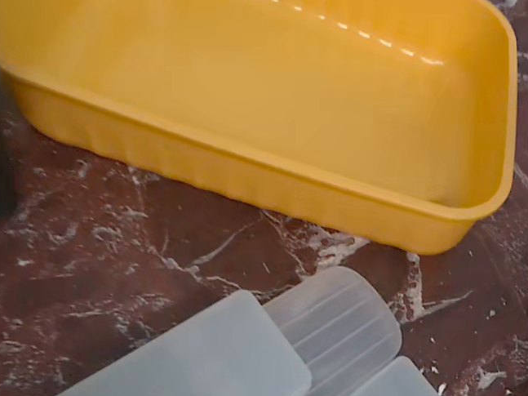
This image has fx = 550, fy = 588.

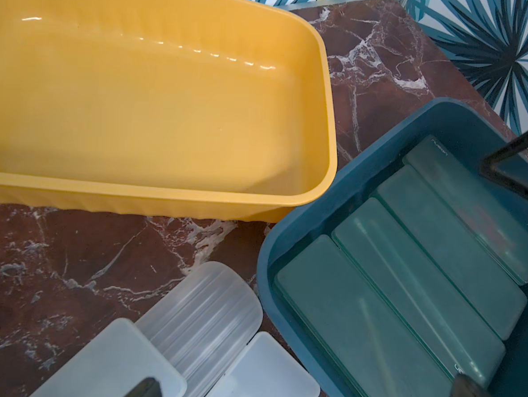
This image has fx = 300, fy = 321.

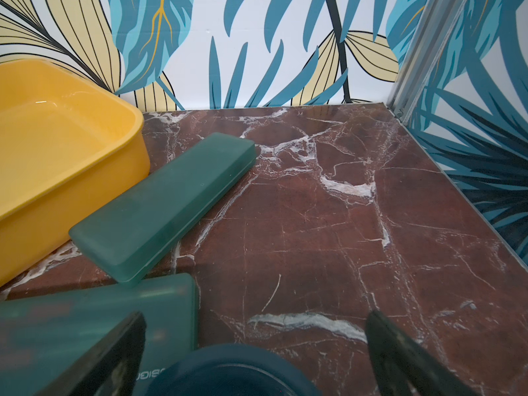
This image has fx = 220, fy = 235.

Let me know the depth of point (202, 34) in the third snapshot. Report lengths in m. Maybe 0.352 metres.
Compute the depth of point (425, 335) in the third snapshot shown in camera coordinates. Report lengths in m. Roughly 0.178 metres from the viewpoint.
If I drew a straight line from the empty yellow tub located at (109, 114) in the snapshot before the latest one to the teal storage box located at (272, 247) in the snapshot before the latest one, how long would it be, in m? Close to 0.230 metres.
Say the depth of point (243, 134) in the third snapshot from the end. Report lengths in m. 0.452 metres.
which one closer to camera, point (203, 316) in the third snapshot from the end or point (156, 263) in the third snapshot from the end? point (203, 316) in the third snapshot from the end
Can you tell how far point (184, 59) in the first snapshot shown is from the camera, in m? About 0.492 metres from the camera.
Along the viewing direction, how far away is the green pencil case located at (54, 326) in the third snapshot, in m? Around 0.150 metres.
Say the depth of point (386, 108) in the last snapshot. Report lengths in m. 0.400 metres or so.
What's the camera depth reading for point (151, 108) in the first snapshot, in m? The depth is 0.455 metres.
